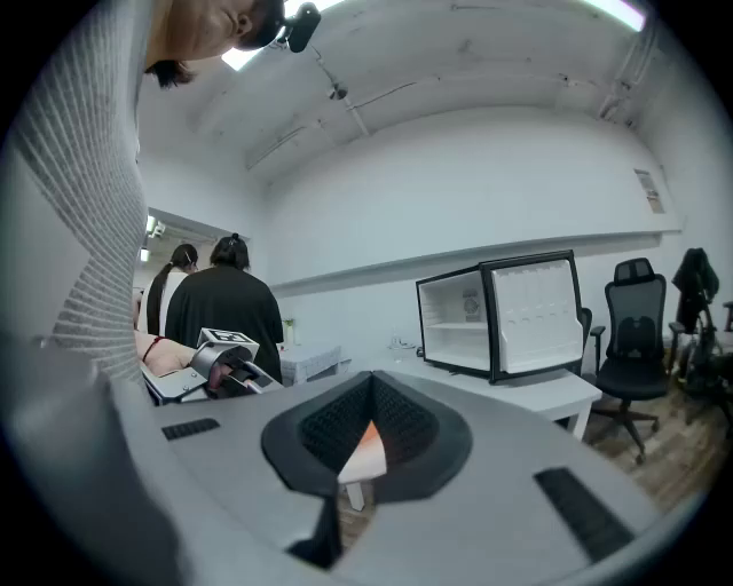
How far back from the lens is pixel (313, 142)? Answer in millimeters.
1785 mm.

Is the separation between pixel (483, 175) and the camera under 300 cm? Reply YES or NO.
YES.

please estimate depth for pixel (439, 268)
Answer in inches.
54.3 in.

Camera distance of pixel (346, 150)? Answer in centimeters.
176.7 cm.

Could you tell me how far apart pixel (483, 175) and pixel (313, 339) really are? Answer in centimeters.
235.7 cm.

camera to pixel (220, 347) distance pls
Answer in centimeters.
14.6 cm.

